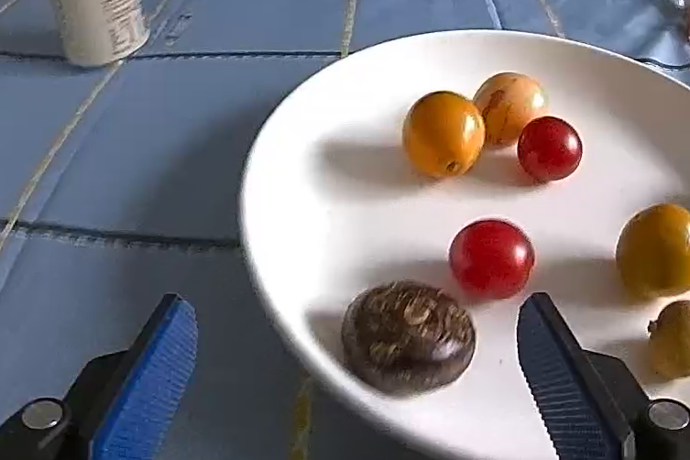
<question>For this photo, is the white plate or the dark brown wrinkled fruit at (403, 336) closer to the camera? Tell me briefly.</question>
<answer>That would be the dark brown wrinkled fruit.</answer>
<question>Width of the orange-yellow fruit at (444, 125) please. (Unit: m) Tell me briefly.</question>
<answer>I'd put it at 0.036 metres.</answer>
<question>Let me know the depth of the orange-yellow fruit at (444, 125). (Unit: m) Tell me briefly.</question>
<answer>Around 0.239 metres.</answer>
